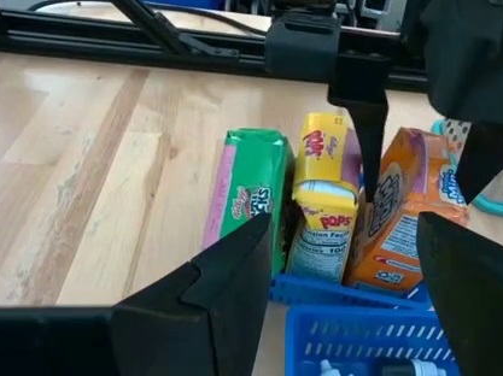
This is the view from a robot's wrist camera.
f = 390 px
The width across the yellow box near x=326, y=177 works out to 35 millimeters.
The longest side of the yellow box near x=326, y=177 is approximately 107 millimeters.
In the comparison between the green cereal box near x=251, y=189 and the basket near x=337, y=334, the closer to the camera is the green cereal box.
